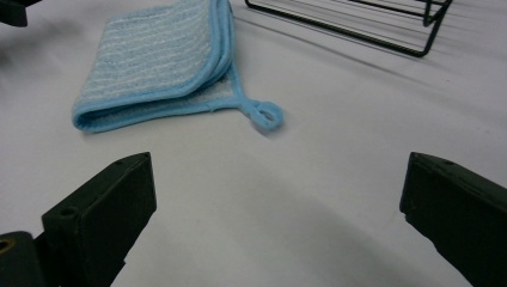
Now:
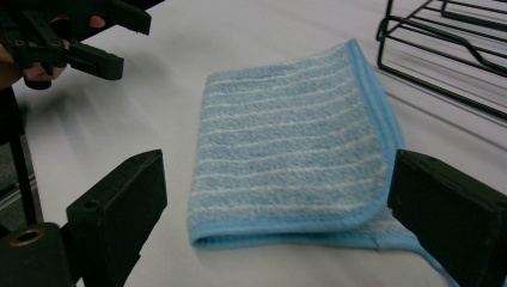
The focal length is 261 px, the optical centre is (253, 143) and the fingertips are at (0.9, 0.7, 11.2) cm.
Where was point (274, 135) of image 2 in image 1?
[148, 51]
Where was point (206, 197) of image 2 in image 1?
[88, 93]
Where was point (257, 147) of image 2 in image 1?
[135, 60]
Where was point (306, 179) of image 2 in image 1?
[162, 71]
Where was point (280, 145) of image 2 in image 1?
[150, 56]
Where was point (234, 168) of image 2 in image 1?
[116, 75]
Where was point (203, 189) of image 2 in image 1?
[87, 89]
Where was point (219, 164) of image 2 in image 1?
[103, 73]
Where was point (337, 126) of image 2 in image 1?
[192, 36]
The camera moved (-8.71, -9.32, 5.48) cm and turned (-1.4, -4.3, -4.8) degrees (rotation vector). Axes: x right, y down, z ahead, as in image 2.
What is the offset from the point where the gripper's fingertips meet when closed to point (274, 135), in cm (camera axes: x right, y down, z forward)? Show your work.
Same point in image 1: (148, 51)
Lens distortion: small
Without the rotation = (148, 51) rotated by (1.4, 4.3, 4.8) degrees = (177, 39)
Parallax in x = 177 - 274 = -97 px
Pixels from centre = 177 - 253 = -76 px
Depth = (focal length * move right - pixels from centre * move ahead) / parallax = (261 * (-8.71) - (-76) * 5.48) / (-97) = (-2273.31 - (-416.48)) / (-97) = -1856.83 / (-97) = 19.1 cm
Right of the camera = (x - centre x) * depth / focal length = (274 - 253) * 19.1 / 261 = 1.5 cm
Down from the camera = (y - centre y) * depth / focal length = (135 - 143) * 19.1 / 261 = -0.6 cm
From the fingertips = (right, down, depth) - fingertips = (1.5, -0.6, 19.1) - (0.9, 0.7, 11.2) = (0.6, -1.3, 7.9) cm
Between the fingers? no
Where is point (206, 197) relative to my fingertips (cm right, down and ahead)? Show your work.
Same point in image 1: (88, 93)
Lens distortion: small
Without the rotation = (88, 93) rotated by (1.4, 4.3, 4.8) degrees = (118, 76)
Parallax in y = 76 - 197 = -121 px
Pixels from centre = 76 - 143 = -67 px
Depth = (focal length * move down - pixels from centre * move ahead) / parallax = (261 * (-9.32) - (-67) * 5.48) / (-121) = (-2432.52 - (-367.16)) / (-121) = -2065.36 / (-121) = 17.1 cm
Right of the camera = (x - centre x) * depth / focal length = (206 - 253) * 17.1 / 261 = -3.1 cm
Down from the camera = (y - centre y) * depth / focal length = (197 - 143) * 17.1 / 261 = 3.5 cm
From the fingertips = (right, down, depth) - fingertips = (-3.1, 3.5, 17.1) - (0.9, 0.7, 11.2) = (-4.0, 2.8, 5.9) cm
Between the fingers? no
